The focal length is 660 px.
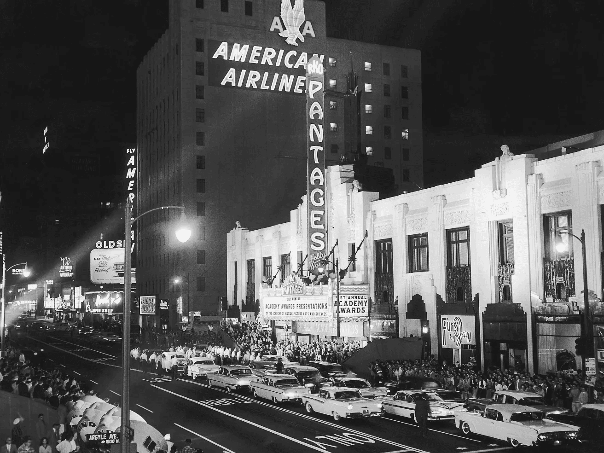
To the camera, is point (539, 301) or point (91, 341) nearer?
point (539, 301)

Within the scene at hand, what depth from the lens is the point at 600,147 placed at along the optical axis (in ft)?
99.7

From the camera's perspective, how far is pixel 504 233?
3563 centimetres

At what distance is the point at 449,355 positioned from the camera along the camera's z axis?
38624 mm

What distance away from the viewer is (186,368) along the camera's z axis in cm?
4201

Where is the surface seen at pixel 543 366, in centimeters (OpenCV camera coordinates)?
(1188, 691, 3239)

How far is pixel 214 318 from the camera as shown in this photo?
69.2 metres

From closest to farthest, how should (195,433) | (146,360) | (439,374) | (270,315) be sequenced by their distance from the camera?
(195,433) < (439,374) < (146,360) < (270,315)

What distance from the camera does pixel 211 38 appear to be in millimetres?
79337

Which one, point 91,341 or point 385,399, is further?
point 91,341

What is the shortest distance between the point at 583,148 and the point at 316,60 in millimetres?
19923

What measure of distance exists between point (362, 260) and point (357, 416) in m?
21.5

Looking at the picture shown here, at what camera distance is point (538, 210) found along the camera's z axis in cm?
3314

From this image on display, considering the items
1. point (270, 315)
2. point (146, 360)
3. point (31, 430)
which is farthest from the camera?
point (270, 315)

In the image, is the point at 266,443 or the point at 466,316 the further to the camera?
the point at 466,316

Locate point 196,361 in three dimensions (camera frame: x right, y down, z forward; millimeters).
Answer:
(-6570, 8373, 40790)

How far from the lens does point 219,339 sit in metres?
53.1

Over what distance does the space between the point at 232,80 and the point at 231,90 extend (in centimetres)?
114

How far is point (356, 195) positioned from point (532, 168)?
50.4ft

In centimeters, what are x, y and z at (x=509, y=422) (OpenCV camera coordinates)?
(659, 622, 2087)

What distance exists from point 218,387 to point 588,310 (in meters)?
19.5

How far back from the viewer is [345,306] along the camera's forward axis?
45417 mm

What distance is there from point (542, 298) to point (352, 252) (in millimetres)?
17109
